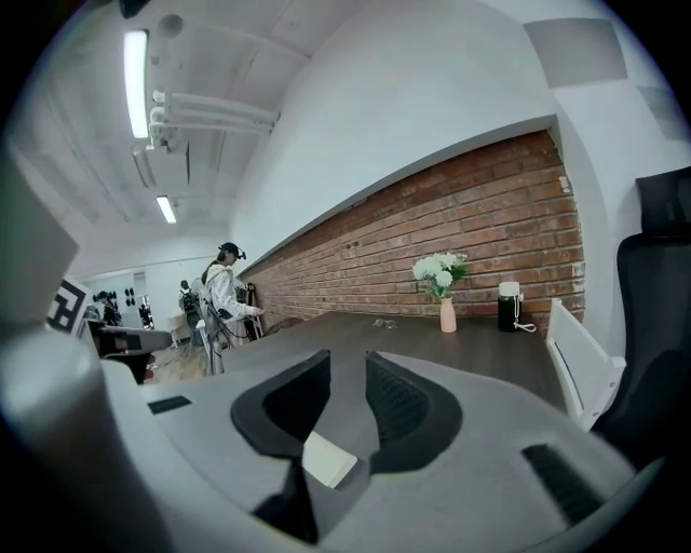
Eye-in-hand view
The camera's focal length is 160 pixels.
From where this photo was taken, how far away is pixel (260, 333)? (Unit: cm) 200.7 cm
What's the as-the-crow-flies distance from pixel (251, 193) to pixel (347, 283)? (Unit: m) 2.037 m
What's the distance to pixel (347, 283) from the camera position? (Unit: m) 1.090 m
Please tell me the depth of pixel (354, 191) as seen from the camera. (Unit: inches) 30.3 in
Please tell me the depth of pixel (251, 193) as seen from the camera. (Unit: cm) 201.7 cm
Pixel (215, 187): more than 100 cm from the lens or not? yes
